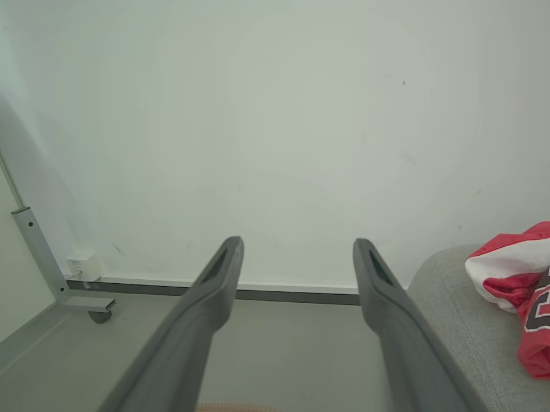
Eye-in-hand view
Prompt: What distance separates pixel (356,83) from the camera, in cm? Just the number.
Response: 60.1

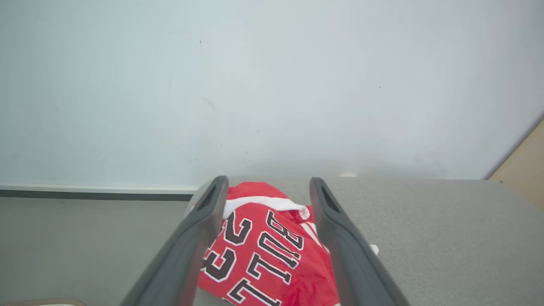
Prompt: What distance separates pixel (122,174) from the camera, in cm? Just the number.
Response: 74.4

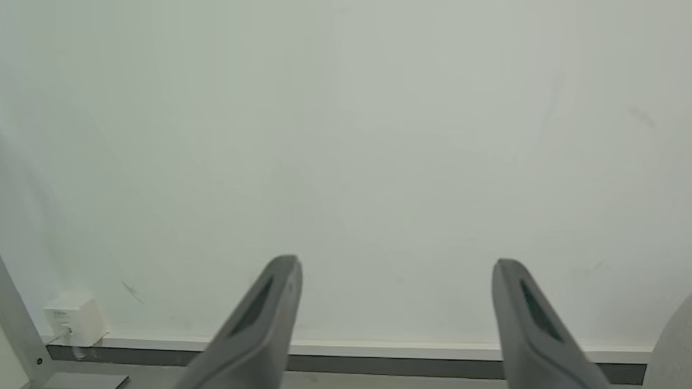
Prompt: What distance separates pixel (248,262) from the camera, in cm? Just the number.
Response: 85.7

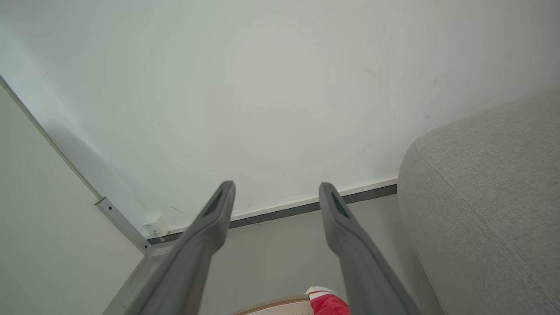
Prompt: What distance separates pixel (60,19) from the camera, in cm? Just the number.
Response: 59.9

